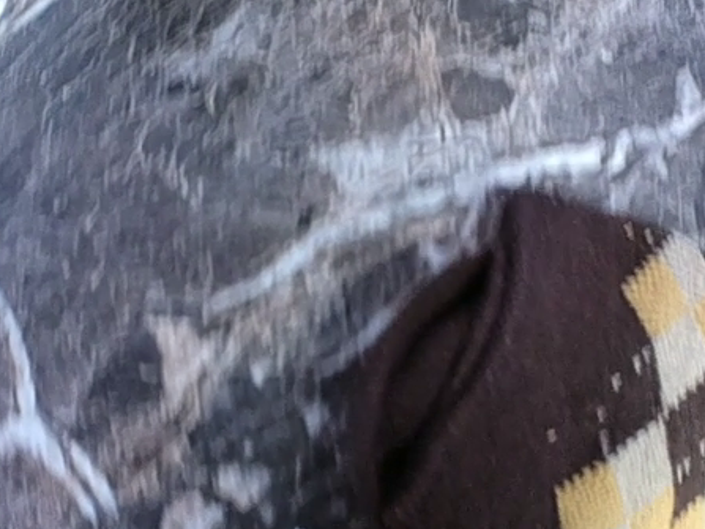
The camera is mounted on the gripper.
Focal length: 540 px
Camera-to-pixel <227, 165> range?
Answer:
113mm
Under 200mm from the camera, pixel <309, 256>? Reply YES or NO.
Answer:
YES
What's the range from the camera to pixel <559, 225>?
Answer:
102mm
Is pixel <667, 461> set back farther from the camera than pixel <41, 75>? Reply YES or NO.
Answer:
NO
